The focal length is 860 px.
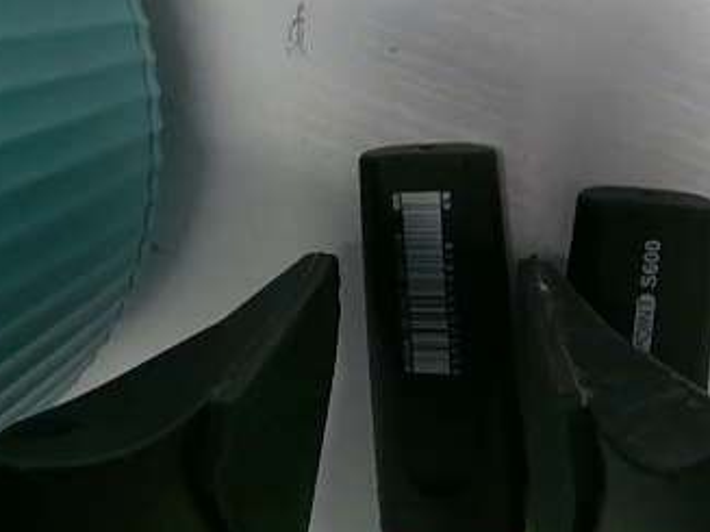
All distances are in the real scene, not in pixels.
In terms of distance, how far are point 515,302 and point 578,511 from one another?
7.9cm

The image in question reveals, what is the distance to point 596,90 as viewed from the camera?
13.7 centimetres

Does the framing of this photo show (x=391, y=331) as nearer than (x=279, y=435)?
No

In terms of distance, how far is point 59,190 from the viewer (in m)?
0.115

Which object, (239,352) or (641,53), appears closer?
(239,352)

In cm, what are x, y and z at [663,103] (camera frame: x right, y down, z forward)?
(5.1, -2.7, 13.4)

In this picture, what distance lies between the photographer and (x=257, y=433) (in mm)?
97

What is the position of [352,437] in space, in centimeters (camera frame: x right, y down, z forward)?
(0.0, 3.4, 17.5)

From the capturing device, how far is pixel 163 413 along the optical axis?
0.084 m

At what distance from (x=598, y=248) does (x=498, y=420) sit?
0.036 metres

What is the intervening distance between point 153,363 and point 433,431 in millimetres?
65

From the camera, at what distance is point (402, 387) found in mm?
151

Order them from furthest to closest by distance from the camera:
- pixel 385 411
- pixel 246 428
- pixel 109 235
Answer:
1. pixel 385 411
2. pixel 109 235
3. pixel 246 428

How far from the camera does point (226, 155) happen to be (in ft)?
0.530

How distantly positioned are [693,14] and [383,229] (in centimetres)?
6.2

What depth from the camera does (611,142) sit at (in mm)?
139

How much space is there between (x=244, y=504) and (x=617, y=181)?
8.3 centimetres

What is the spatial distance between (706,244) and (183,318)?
0.102 m

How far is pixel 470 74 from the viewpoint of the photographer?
0.143 meters

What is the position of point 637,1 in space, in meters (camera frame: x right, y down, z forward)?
(0.045, -0.043, 0.130)

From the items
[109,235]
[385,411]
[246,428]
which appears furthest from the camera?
[385,411]

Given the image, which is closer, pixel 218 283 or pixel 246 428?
pixel 246 428

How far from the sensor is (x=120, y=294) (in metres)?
0.146
